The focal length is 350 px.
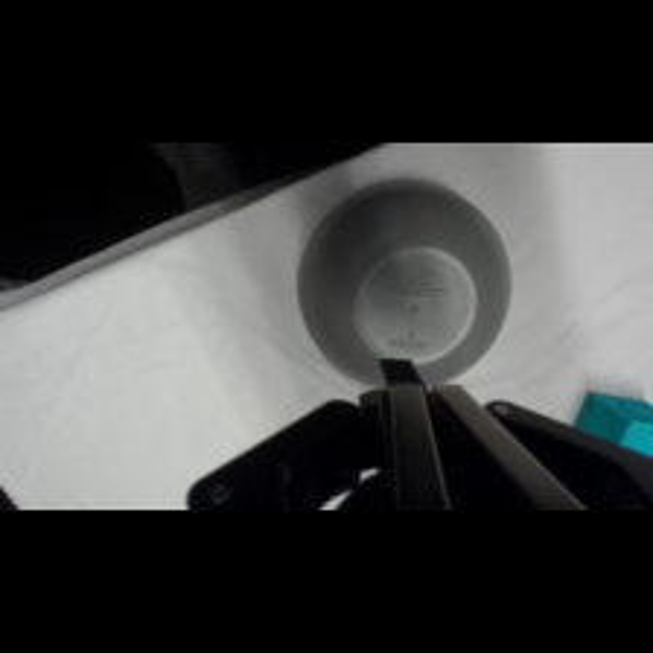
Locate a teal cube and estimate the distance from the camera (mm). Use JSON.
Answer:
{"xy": [625, 421], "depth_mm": 282}

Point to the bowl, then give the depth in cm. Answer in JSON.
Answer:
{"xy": [406, 292], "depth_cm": 24.1}

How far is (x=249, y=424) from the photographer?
1.109 ft

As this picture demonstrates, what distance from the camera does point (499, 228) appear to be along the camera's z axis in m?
0.282

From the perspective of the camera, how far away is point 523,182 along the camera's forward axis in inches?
10.70

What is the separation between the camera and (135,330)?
1.031 ft

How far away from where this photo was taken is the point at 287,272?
0.296m

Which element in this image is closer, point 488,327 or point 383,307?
point 383,307

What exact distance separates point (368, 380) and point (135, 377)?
215mm

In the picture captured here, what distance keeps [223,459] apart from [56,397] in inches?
6.58

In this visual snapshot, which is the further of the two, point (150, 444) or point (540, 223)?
point (150, 444)

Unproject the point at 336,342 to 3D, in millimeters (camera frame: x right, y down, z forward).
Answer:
(7, 9, 274)

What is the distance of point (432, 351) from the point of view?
249 millimetres

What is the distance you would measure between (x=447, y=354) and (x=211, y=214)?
0.219 m

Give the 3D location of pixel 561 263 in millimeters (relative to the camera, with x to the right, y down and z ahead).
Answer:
(191, -55, 288)

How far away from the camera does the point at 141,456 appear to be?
1.152 ft

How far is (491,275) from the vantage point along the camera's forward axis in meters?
0.259

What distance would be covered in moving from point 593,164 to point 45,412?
0.521m

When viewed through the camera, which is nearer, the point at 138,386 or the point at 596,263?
the point at 596,263
